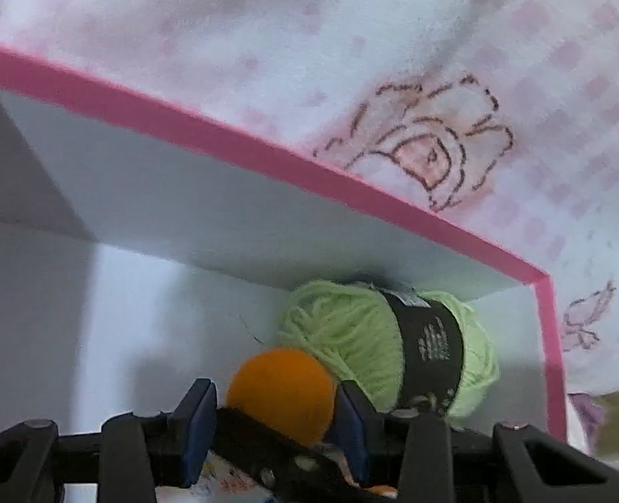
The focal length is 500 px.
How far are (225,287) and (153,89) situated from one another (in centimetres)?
10.8

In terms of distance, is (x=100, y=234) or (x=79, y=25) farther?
(x=100, y=234)

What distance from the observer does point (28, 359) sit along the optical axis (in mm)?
175

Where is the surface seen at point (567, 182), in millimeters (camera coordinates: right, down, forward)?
(144, -39, 249)

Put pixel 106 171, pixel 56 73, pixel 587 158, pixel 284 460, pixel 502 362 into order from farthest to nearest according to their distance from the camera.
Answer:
pixel 502 362 > pixel 587 158 > pixel 106 171 > pixel 284 460 > pixel 56 73

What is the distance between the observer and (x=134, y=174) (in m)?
0.155

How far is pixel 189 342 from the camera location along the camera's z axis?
0.224 meters

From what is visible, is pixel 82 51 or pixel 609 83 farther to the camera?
pixel 609 83

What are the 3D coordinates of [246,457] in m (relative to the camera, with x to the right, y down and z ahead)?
(-0.018, 0.062, 0.142)

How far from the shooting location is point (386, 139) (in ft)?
0.665

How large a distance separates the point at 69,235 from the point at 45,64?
0.356 feet

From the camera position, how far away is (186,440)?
0.322ft

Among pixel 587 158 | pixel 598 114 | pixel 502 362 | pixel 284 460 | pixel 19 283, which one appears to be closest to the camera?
pixel 284 460

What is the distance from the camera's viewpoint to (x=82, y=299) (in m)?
0.197

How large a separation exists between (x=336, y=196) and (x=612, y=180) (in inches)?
7.34

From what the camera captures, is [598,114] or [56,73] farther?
[598,114]

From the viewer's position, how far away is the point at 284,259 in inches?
8.75

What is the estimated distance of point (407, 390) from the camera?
21.2 centimetres

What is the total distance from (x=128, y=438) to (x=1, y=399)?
0.387 feet

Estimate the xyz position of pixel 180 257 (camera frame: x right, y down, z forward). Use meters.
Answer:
(-0.059, 0.002, 0.224)

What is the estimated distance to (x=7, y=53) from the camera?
9.9cm

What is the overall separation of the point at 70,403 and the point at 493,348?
21.7cm

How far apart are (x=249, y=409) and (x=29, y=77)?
0.391ft
